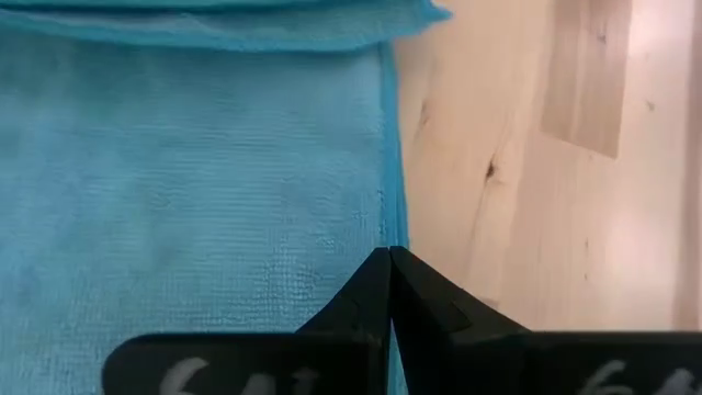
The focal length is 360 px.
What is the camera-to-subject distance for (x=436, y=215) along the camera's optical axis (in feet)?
0.441

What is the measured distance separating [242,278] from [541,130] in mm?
134

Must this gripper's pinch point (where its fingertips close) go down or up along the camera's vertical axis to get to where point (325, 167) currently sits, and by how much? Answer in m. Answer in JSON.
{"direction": "up", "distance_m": 0.032}

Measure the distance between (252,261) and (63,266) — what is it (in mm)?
58

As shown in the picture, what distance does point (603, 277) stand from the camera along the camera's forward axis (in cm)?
14.1

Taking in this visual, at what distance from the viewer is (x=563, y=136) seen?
6.01 inches

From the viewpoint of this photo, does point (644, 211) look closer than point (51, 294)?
No

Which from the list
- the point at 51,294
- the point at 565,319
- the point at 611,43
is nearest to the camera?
the point at 51,294

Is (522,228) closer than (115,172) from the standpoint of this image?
No

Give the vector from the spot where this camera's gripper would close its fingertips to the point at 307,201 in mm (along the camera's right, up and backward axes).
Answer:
(-27, 19, -18)

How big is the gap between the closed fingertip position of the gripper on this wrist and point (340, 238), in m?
0.023

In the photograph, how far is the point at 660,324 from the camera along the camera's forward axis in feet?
0.462

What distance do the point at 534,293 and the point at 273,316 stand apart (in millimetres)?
97

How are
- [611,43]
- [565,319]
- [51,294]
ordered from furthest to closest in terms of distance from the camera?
[611,43]
[565,319]
[51,294]

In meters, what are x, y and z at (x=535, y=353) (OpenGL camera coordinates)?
(0.018, -0.015, -0.035)

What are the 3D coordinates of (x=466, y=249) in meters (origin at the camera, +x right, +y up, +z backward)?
(0.042, -0.018, -0.134)

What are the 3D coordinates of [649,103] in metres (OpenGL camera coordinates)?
(0.139, 0.046, -0.166)

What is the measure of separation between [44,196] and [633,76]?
0.808 ft

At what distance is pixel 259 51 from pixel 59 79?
0.068 metres

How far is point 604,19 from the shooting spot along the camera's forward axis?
0.565 ft

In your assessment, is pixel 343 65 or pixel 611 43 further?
pixel 611 43

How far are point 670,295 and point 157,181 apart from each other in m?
0.204

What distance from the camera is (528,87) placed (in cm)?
15.5

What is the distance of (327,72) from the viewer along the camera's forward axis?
0.138 metres

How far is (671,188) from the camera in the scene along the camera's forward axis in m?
0.157

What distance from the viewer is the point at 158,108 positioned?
0.125 m

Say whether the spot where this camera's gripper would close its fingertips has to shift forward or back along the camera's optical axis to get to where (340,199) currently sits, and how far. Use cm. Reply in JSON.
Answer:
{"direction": "forward", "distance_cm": 2.0}
